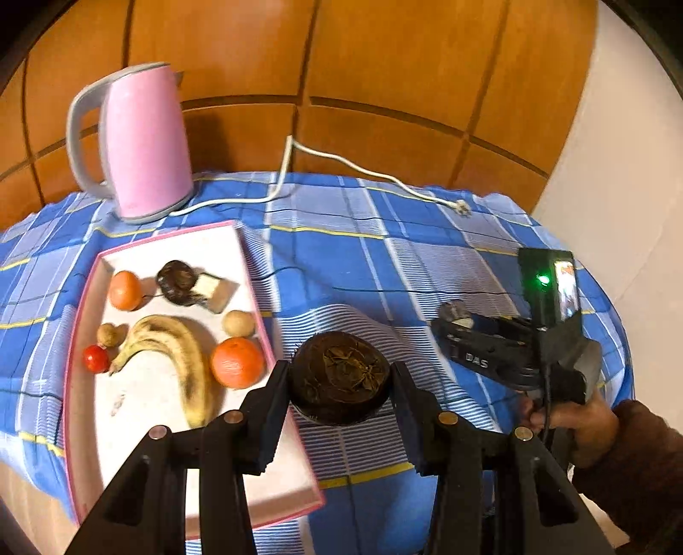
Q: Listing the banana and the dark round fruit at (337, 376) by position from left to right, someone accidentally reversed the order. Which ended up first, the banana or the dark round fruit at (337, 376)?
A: The dark round fruit.
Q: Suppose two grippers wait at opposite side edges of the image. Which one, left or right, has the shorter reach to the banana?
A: Left.
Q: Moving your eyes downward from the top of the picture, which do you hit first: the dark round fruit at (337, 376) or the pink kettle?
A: The pink kettle.
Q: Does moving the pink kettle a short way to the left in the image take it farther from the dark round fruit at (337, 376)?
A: Yes.
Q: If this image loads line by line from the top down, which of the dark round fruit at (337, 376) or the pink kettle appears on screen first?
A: The pink kettle.
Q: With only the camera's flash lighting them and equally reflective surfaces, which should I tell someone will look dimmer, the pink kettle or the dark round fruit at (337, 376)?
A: The pink kettle.
